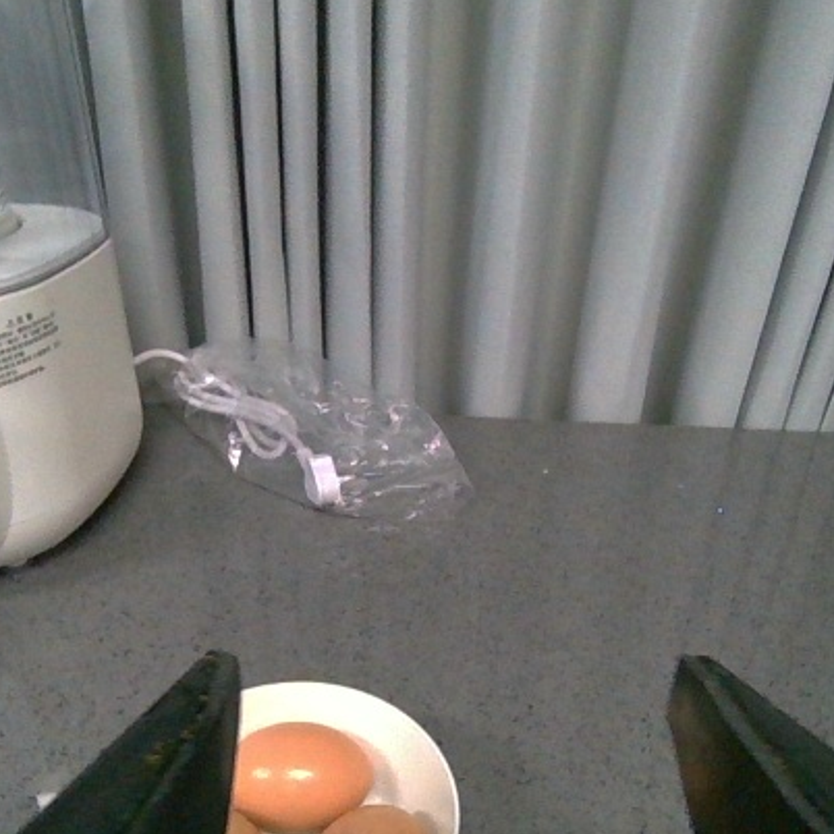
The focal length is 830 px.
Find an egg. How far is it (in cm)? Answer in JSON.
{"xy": [301, 772], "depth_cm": 30.5}
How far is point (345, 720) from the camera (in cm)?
33.3
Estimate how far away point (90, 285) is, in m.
0.451
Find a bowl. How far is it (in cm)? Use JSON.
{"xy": [411, 776], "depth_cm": 31.4}
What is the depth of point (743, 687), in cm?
8.9
